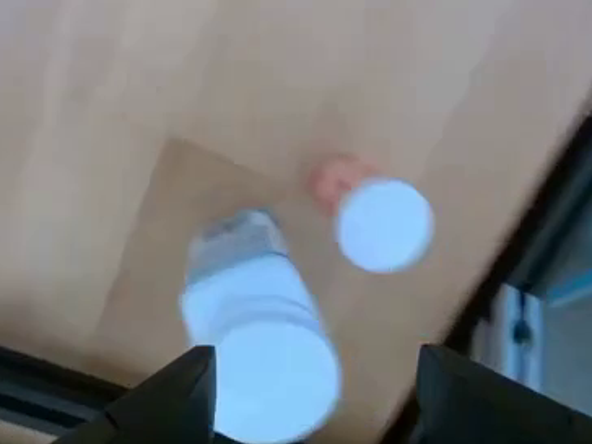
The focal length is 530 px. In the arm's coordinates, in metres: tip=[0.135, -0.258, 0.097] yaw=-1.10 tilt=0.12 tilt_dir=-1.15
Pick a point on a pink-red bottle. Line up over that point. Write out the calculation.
Pink-red bottle: at (366, 218)
Spot straight below the gripper: (293, 321)
Offset right in the picture ≈ 0.023 m
Offset up in the picture ≈ 0.021 m
Picture right, in the arm's axes = (cos(yaw), sin(yaw)) = (cos(-1.10), sin(-1.10)) = (0.454, -0.891)
Picture up, in the arm's axes = (-sin(yaw), cos(yaw)) = (0.891, 0.454)
Move = offset right × picture right + offset up × picture up = 0.023 × (0.454, -0.891) + 0.021 × (0.891, 0.454) = (0.029, -0.011) m
Goal = tip + move = (0.135, -0.258) + (0.029, -0.011) = (0.164, -0.269) m
Distance to move = √(0.029² + (-0.011)²) = 0.031 m
Lined up already (within 0.02 m)? 0.031 ≥ 0.02, so no
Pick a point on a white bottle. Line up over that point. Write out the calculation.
White bottle: at (257, 330)
Spot straight below the gripper: (293, 321)
Offset right in the picture ≈ -0.010 m
Offset up in the picture ≈ -0.002 m
Picture right, in the arm's axes = (cos(yaw), sin(yaw)) = (cos(-1.10), sin(-1.10)) = (0.454, -0.891)
Picture up, in the arm's axes = (-sin(yaw), cos(yaw)) = (0.891, 0.454)
Move = offset right × picture right + offset up × picture up = -0.010 × (0.454, -0.891) + (-0.002) × (0.891, 0.454) = (-0.006, 0.008) m
Goal = tip + move = (0.135, -0.258) + (-0.006, 0.008) = (0.129, -0.250) m
Distance to move = √((-0.006)² + 0.008²) = 0.010 m
Lined up already (within 0.02 m)? 0.010 < 0.02, so yes
